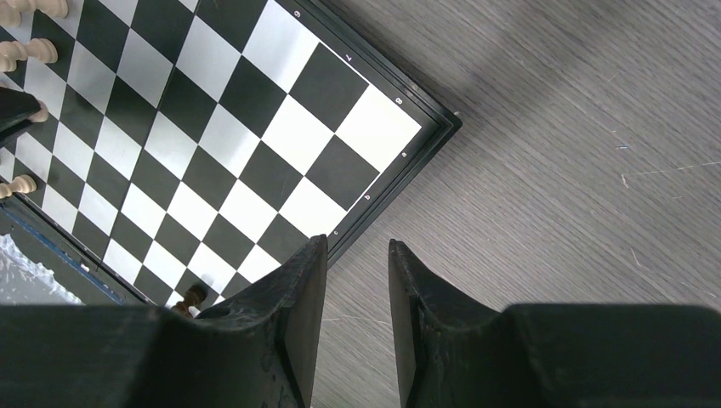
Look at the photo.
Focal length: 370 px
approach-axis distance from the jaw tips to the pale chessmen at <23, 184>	5.1 inches
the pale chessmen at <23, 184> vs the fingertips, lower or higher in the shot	higher
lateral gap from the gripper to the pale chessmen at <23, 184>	11.4 inches to the left
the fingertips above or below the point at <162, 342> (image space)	above
